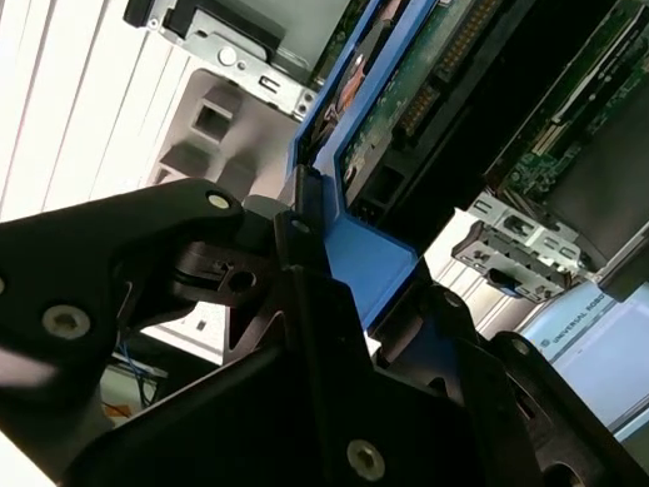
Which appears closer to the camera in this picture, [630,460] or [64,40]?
[630,460]

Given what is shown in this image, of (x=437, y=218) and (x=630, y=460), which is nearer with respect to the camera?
(x=630, y=460)

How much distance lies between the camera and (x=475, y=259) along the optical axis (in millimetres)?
375

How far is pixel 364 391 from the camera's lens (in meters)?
0.077

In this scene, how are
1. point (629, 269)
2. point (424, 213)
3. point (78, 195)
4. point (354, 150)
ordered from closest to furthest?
point (424, 213), point (354, 150), point (629, 269), point (78, 195)

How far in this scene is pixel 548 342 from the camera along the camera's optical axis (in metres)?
0.522

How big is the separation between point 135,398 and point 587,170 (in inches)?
59.08

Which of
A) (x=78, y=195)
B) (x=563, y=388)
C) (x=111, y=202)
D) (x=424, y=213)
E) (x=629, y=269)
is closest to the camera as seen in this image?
(x=111, y=202)

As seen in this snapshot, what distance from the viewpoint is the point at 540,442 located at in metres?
0.107

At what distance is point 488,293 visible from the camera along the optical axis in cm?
54.5

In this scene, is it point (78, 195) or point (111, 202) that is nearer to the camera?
point (111, 202)

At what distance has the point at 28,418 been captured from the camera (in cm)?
6.4

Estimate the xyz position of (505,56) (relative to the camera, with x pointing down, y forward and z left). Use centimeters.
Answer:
(-4.4, 11.8, -4.3)

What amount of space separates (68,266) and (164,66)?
407 millimetres

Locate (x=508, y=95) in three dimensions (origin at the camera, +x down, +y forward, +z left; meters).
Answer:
(-0.036, 0.121, -0.045)

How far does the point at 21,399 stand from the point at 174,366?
4.658ft

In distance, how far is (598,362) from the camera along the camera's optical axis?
0.546 metres

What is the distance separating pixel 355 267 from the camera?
0.131 metres

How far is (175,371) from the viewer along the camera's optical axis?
53.82 inches

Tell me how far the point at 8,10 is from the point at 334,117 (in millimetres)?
374

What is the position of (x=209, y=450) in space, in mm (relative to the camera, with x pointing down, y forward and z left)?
(27, 64, 15)

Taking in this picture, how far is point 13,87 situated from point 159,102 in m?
0.135

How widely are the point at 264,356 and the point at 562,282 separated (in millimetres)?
356
